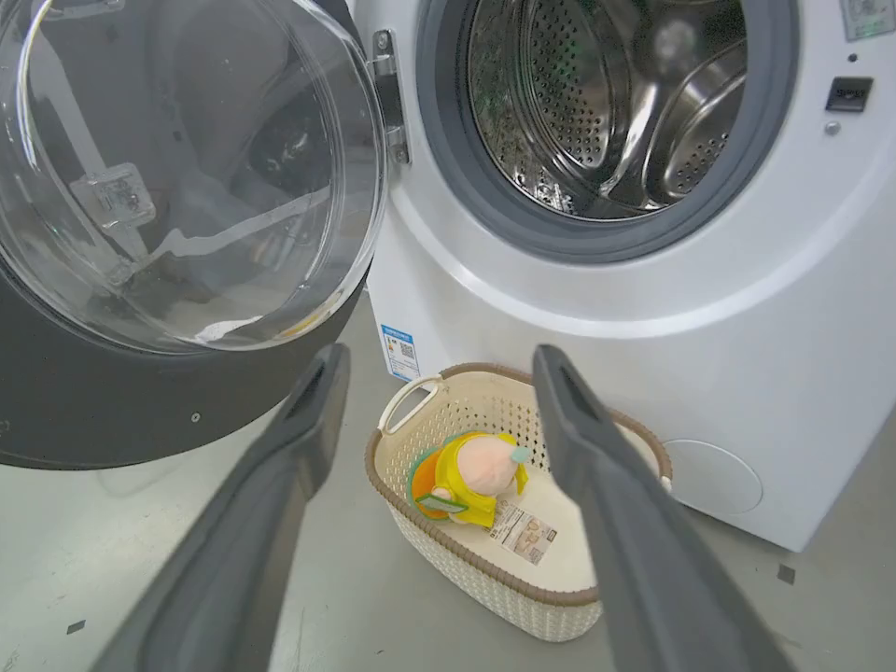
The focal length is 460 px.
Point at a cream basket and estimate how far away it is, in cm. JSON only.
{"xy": [539, 595], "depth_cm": 37.7}
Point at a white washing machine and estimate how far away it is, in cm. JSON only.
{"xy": [668, 185], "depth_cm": 73.4}
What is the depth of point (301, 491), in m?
0.083
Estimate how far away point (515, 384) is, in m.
0.600
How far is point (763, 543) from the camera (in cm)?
52.8
